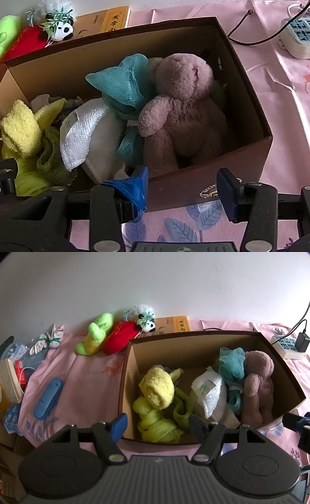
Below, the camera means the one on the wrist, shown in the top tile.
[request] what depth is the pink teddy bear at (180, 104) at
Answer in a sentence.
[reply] From the viewpoint of this photo, the pink teddy bear at (180, 104) is 26.0 cm away.
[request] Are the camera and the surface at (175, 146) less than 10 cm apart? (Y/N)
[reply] N
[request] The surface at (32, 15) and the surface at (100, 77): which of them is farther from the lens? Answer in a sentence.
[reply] Of the surface at (32, 15) and the surface at (100, 77), the one farther from the camera is the surface at (32, 15).
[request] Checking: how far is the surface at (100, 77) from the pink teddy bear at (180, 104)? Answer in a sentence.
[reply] A string stretched from the surface at (100, 77) to the pink teddy bear at (180, 104) would measure 8.6 cm.
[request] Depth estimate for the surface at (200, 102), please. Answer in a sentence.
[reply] From where the picture was taken, the surface at (200, 102) is about 26.6 cm away.
